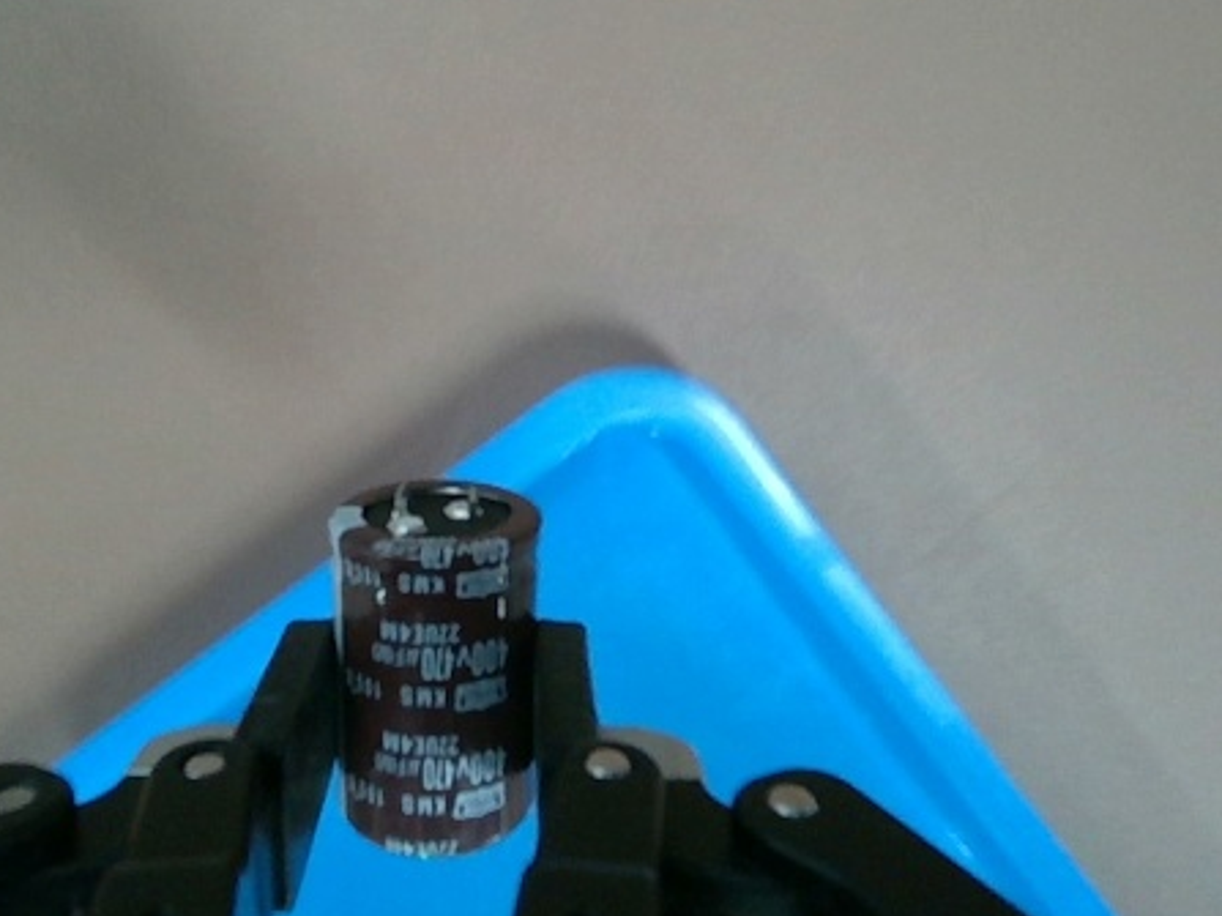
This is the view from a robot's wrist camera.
How long is the dark brown cylindrical electrolytic capacitor near (438, 556) physically?
[1] 5.3 cm [2] 7.8 cm [3] 11.4 cm [4] 16.8 cm
Answer:
1
Jaw opening for the dark brown cylindrical electrolytic capacitor near (438, 556)?
Answer:
2.7 cm.
Tell me the distance from the camera to the dark brown cylindrical electrolytic capacitor near (438, 556).
[1] 42.2 cm [2] 14.3 cm [3] 24.6 cm
Answer:
2
